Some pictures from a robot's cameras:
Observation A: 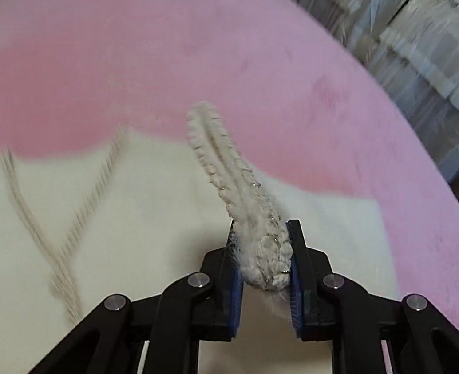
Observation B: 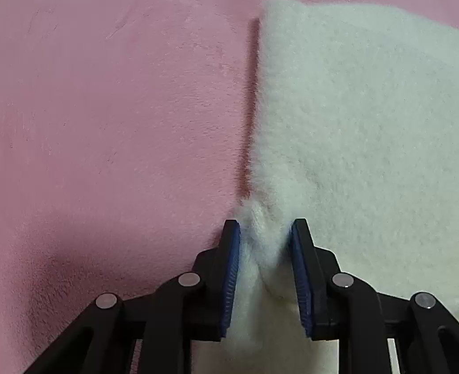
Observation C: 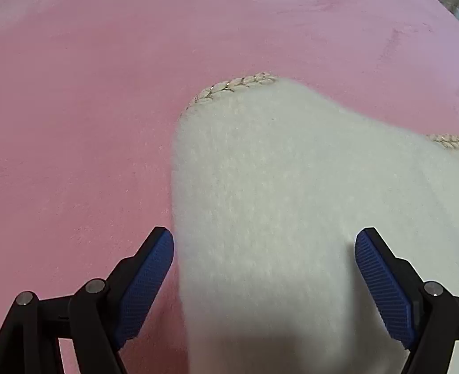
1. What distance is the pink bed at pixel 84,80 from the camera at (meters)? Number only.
0.251
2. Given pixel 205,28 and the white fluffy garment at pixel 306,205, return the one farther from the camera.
pixel 205,28
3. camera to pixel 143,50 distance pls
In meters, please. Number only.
0.274
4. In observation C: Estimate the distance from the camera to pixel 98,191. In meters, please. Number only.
0.190
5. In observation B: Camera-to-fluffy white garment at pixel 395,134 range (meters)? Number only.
0.126
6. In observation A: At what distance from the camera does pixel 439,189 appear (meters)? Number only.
0.423
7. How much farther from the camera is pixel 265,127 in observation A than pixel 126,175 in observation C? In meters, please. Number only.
0.221
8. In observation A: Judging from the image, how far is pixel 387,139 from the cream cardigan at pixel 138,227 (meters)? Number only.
0.464
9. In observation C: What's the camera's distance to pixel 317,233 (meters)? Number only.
0.131
